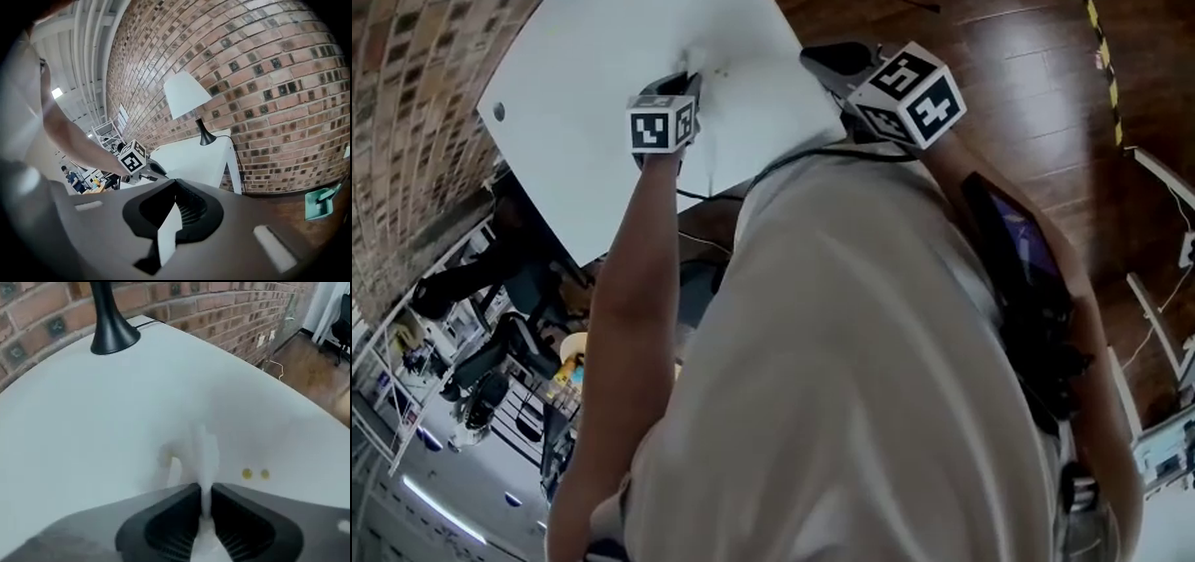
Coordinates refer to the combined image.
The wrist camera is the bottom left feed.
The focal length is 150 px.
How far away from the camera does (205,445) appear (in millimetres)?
138

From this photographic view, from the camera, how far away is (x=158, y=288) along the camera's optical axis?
306 mm

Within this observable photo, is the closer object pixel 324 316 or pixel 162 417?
pixel 162 417

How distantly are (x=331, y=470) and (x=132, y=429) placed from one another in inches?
8.37

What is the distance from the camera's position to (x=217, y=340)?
24.09 inches

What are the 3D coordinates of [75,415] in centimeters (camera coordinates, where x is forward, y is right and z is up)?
(16.7, -12.1, 0.7)

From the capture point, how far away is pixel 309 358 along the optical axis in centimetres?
139.0

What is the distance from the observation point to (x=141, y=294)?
29.7cm

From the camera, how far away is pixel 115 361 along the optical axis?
0.716 feet

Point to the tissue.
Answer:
(202, 449)

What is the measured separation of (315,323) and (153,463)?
3.20m

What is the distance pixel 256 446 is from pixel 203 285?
533 mm

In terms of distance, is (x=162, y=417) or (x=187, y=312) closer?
(x=162, y=417)

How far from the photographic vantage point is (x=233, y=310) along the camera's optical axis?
0.53m

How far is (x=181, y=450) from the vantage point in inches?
5.20

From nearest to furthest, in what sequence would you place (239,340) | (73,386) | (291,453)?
(291,453) < (73,386) < (239,340)

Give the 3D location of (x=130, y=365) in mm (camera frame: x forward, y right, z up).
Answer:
(209, -68, 83)
